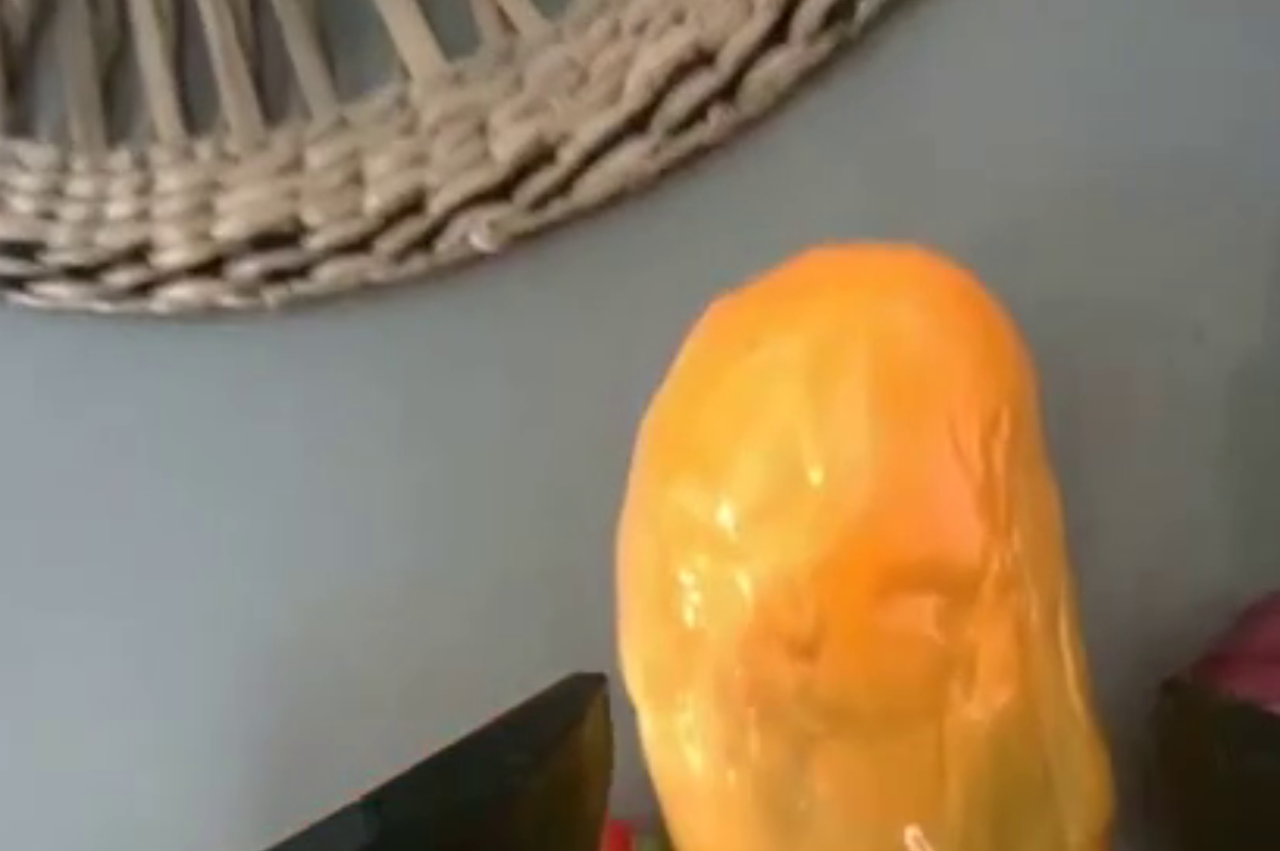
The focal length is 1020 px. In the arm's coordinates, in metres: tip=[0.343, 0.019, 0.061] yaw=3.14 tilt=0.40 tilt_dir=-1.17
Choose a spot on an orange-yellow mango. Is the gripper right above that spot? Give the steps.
Orange-yellow mango: pixel (862, 658)
Where the gripper would land: (892, 710)
Offset right in the picture ≈ -0.004 m
Offset up in the picture ≈ 0.006 m
Picture right, in the arm's axes = (cos(yaw), sin(yaw)) = (cos(3.14), sin(3.14)) = (-1.000, 0.002)
Picture up, in the arm's axes = (-sin(yaw), cos(yaw)) = (-0.002, -1.000)
Move = offset right × picture right + offset up × picture up = -0.004 × (-1.000, 0.002) + 0.006 × (-0.002, -1.000) = (0.004, -0.006) m
Target = tip + move = (0.343, 0.019) + (0.004, -0.006) = (0.347, 0.013) m
Distance to move = √(0.004² + (-0.006)²) = 0.007 m
Lined up (within 0.02 m)? 0.007 < 0.02, so yes
